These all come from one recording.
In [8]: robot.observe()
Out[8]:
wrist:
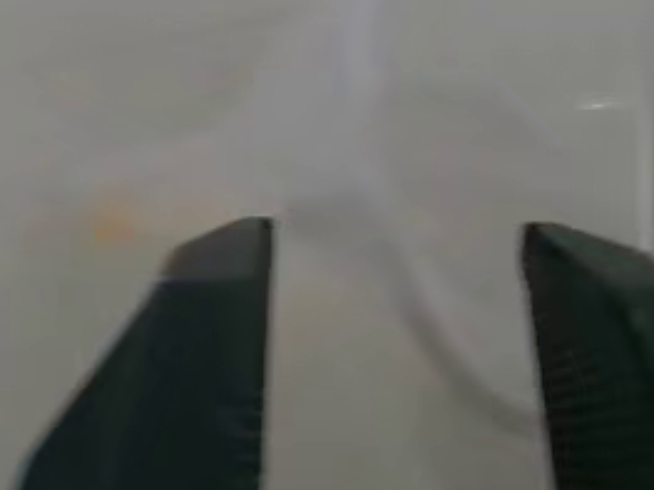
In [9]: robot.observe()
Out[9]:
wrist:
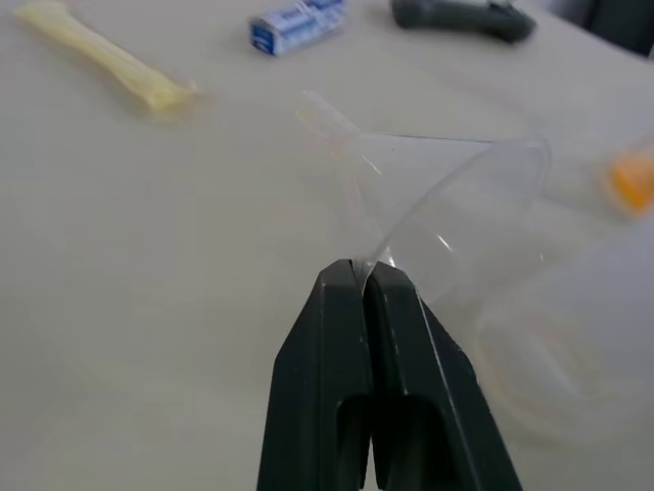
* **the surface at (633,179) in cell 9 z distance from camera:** 15 inches
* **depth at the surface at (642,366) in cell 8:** 3 inches
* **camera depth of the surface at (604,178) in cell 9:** 15 inches
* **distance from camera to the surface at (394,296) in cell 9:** 3 inches
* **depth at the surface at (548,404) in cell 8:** 3 inches
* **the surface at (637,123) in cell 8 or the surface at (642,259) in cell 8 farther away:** the surface at (637,123) in cell 8
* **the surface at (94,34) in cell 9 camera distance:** 15 inches
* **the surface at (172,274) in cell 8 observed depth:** 3 inches
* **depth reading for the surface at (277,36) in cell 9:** 17 inches
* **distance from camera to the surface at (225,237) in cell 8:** 3 inches
